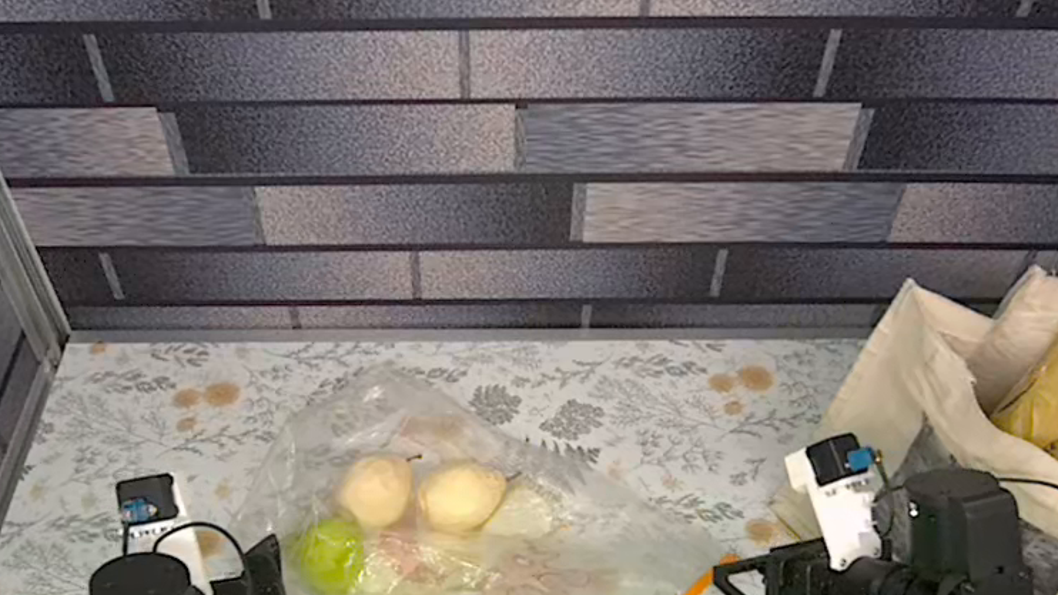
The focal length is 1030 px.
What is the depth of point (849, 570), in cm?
73.2
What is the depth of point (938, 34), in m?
0.989
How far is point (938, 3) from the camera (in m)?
0.970
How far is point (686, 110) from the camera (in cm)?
105.3
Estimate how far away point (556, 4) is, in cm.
96.4
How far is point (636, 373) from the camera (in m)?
1.205
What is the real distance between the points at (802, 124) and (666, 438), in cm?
35.6
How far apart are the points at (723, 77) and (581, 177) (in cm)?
18.0
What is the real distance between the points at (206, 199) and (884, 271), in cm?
77.9
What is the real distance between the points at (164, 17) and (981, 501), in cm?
81.1
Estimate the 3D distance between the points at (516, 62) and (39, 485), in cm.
66.3
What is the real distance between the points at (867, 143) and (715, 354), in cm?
28.5
